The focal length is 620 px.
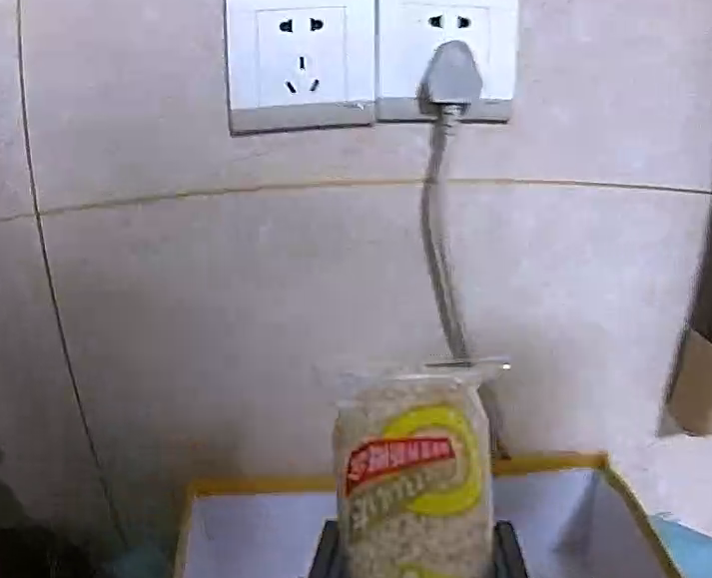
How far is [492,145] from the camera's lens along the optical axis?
1.235 feet

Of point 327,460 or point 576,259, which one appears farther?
point 327,460

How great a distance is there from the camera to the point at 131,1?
313mm

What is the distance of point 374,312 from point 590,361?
7.00 inches

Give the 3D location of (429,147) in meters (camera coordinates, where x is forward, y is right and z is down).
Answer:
(0.371, 0.044, -0.088)

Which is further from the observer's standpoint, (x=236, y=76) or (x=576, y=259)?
(x=576, y=259)

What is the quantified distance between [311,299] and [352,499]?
0.297 metres

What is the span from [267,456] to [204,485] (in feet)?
0.172

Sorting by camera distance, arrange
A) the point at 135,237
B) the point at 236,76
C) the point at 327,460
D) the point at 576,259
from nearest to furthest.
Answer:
the point at 236,76
the point at 135,237
the point at 576,259
the point at 327,460

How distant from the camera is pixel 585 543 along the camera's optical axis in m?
0.458

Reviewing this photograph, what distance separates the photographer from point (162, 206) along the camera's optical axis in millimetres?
364

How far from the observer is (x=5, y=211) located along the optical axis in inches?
13.68

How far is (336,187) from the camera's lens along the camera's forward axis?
374 mm

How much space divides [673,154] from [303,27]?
0.871 ft

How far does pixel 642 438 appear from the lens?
49.3 cm

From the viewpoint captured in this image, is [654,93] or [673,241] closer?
[654,93]

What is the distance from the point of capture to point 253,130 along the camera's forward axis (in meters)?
0.353

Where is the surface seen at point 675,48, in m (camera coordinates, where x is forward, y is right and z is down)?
(0.361, 0.212, -0.175)

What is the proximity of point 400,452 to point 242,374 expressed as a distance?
1.051 feet

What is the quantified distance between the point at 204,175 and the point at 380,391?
0.276m

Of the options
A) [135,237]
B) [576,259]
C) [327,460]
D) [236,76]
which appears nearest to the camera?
[236,76]

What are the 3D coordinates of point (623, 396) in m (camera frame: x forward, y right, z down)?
(0.470, 0.221, 0.085)

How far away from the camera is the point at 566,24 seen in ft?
1.144
